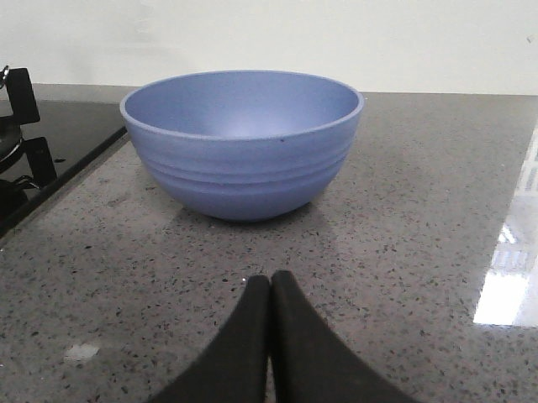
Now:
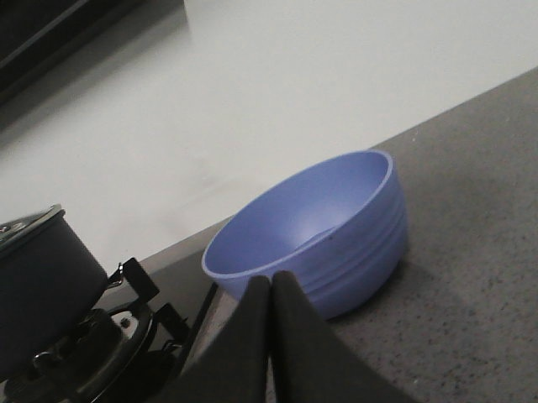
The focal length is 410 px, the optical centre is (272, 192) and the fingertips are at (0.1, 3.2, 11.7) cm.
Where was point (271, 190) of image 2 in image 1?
[218, 73]
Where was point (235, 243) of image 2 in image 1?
[159, 105]
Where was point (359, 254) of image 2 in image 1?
[295, 170]
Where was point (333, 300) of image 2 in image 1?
[245, 202]
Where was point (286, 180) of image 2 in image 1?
[238, 71]
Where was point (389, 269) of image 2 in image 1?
[304, 200]
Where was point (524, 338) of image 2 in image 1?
[398, 302]
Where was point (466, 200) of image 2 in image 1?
[389, 173]
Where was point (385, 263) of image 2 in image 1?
[306, 192]
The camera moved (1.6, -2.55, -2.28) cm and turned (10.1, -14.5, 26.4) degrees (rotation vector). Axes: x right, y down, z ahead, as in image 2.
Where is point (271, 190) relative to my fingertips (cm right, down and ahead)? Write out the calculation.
In image 1: (218, 73)
Lens distortion: small
Corrected for the turn = (218, 73) rotated by (-10.1, 14.5, -26.4) degrees = (290, 159)
Shift in y = 159 - 190 = -31 px
Pixels from centre = 159 - 192 = -33 px
Depth = (focal length × move down - pixels from centre × move ahead) / shift = (410 × (-2.55) - (-33) × (-2.28)) / (-31) = (-1045.5 - 75.24) / (-31) = -1120.74 / (-31) = 36.2 cm
Right of the camera = (x - centre x) × depth / focal length = (271 - 272) × 36.2 / 410 = -0.1 cm
Down from the camera = (y - centre y) × depth / focal length = (190 - 192) × 36.2 / 410 = -0.2 cm
Offset = (right, down, depth) - fingertips = (-0.1, -0.2, 36.2) - (0.1, 3.2, 11.7) = (-0.2, -3.4, 24.5) cm
Is that point where the fingertips would close? no
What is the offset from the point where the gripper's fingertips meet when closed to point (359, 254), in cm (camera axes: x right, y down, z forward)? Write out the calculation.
In image 1: (295, 170)
Lens distortion: small
Corrected for the turn = (295, 170) rotated by (-10.1, 14.5, -26.4) degrees = (404, 208)
Shift in y = 208 - 254 = -46 px
Pixels from centre = 208 - 192 = 16 px
Depth = (focal length × move down - pixels from centre × move ahead) / shift = (410 × (-2.55) - 16 × (-2.28)) / (-46) = (-1045.5 - (-36.48)) / (-46) = -1009.02 / (-46) = 21.9 cm
Right of the camera = (x - centre x) × depth / focal length = (359 - 272) × 21.9 / 410 = 4.6 cm
Down from the camera = (y - centre y) × depth / focal length = (254 - 192) × 21.9 / 410 = 3.3 cm
Offset = (right, down, depth) - fingertips = (4.6, 3.3, 21.9) - (0.1, 3.2, 11.7) = (4.5, 0.1, 10.2) cm
Is that point where the fingertips would close? no
